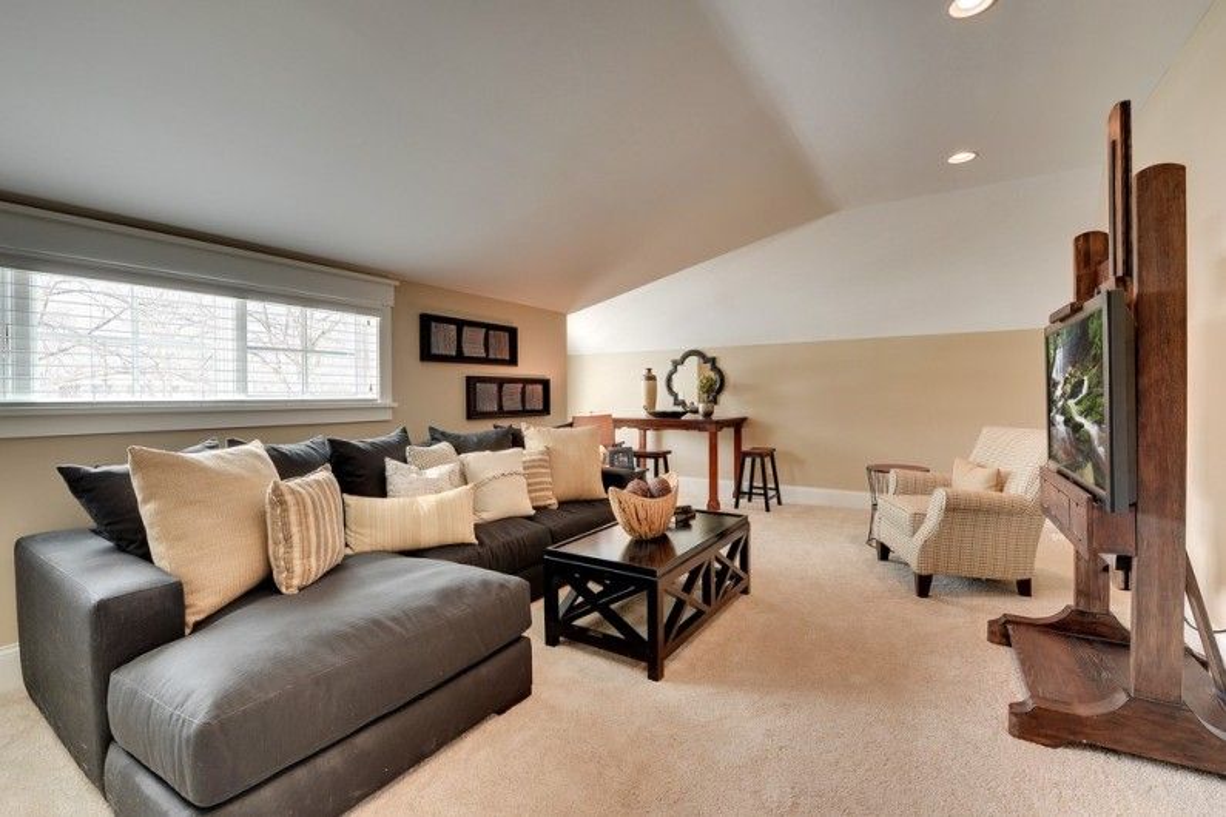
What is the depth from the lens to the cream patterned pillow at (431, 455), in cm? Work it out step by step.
Edge pixels: (406, 460), (458, 454)
Real size across the line of sight ≈ 27.3 cm
Apparent size = √((458 - 406)² + (460 - 454)²) = 52 px
Focal length ≈ 560 px
Distance from the camera = focal length × real size / apparent size = 560 × 27.3 / 52 = 294.0 cm
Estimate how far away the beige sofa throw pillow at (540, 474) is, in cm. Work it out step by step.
Edge pixels: (534, 449), (544, 508)
Real size across the line of sight ≈ 34.7 cm
Apparent size = √((544 - 534)² + (508 - 449)²) = 60 px
Distance from the camera = focal length × real size / apparent size = 560 × 34.7 / 60 = 323.9 cm
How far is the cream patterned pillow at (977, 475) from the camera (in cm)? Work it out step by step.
Edge pixels: (952, 472), (1003, 479)
Real size across the line of sight ≈ 30.8 cm
Apparent size = √((1003 - 952)² + (479 - 472)²) = 51 px
Distance from the camera = focal length × real size / apparent size = 560 × 30.8 / 51 = 338.2 cm
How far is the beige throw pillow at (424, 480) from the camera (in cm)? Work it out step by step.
Edge pixels: (385, 478), (463, 478)
Real size across the line of sight ≈ 36.6 cm
Apparent size = 463 - 385 = 78 px
Distance from the camera = focal length × real size / apparent size = 560 × 36.6 / 78 = 262.8 cm
